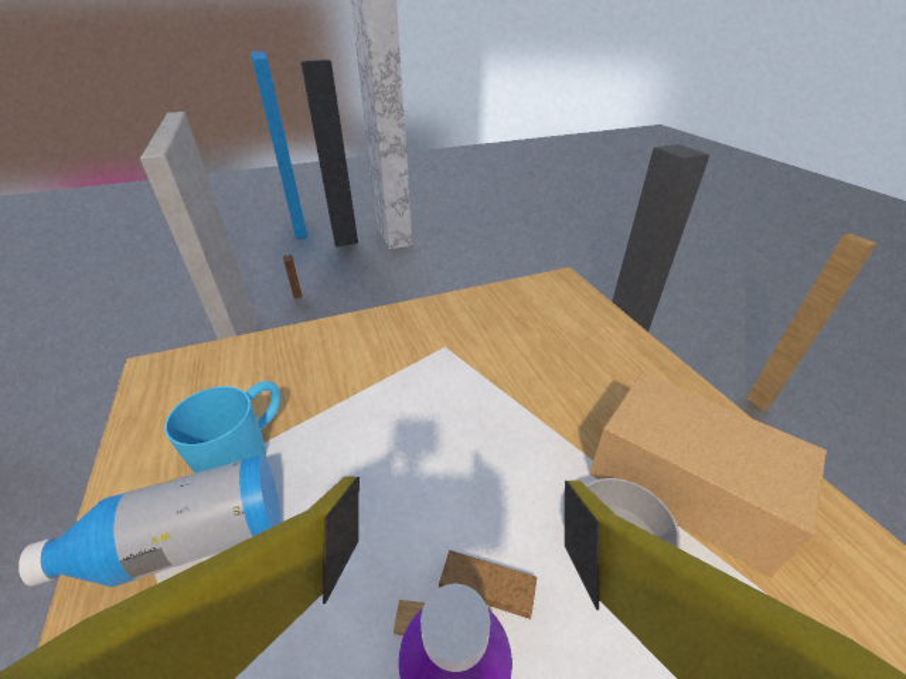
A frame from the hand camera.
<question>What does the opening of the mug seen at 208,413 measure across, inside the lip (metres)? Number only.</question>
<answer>0.067</answer>
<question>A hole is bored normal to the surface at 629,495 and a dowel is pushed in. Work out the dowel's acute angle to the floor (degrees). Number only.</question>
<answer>7</answer>
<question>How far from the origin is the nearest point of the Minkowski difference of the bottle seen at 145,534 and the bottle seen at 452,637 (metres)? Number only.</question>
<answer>0.153</answer>
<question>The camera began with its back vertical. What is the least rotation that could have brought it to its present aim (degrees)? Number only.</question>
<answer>39</answer>
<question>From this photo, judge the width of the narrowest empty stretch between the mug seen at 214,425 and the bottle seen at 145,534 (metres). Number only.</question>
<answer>0.007</answer>
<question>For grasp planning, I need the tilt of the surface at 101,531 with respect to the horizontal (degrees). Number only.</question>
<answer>21</answer>
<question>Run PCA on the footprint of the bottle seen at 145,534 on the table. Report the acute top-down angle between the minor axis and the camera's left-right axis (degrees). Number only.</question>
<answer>70</answer>
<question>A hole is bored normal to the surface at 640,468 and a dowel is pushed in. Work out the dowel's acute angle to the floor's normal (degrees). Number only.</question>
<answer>90</answer>
